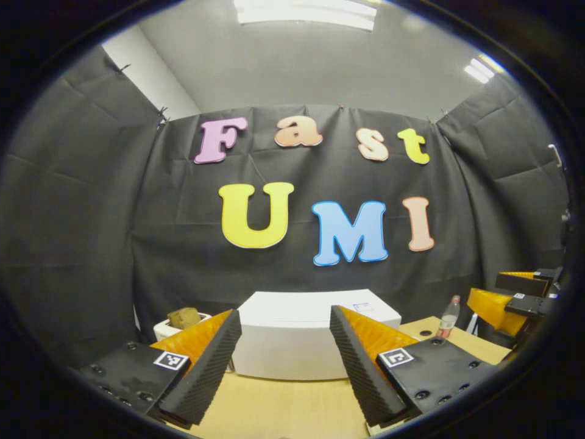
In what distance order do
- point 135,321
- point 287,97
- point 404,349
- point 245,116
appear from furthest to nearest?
1. point 287,97
2. point 245,116
3. point 135,321
4. point 404,349

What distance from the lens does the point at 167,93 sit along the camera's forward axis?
174.9 centimetres

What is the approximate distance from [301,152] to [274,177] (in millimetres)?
221

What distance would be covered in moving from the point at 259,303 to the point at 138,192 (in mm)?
912

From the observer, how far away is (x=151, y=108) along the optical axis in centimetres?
83.4

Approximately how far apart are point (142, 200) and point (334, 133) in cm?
114.2

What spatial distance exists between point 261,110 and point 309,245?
40.59 inches

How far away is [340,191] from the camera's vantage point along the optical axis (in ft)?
2.931

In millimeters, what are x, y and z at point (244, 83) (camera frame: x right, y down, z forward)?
(-689, -2345, 2187)

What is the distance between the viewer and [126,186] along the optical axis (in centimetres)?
71.6

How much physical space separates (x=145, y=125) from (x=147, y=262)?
922 mm

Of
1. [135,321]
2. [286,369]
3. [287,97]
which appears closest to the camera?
[286,369]

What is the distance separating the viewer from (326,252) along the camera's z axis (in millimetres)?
818

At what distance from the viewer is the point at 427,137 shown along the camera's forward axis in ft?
3.378

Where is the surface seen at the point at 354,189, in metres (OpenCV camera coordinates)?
(0.304, -0.166, 0.901)

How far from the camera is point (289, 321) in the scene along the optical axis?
387 millimetres

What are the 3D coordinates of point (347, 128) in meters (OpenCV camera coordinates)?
(0.329, -0.609, 1.000)

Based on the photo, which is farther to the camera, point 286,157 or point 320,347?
point 286,157

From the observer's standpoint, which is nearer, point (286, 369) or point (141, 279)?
point (286, 369)

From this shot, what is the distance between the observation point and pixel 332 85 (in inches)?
80.48

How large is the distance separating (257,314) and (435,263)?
0.857 metres

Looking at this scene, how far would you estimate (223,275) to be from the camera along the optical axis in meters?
0.784

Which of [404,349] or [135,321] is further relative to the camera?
[135,321]
